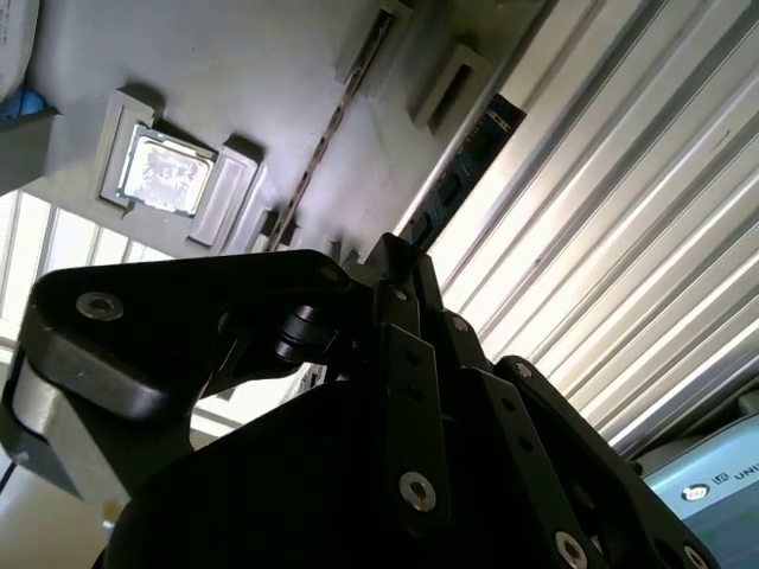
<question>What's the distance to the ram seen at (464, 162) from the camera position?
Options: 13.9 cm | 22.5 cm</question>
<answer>13.9 cm</answer>
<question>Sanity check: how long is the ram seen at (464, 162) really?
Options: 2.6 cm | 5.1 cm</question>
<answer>5.1 cm</answer>
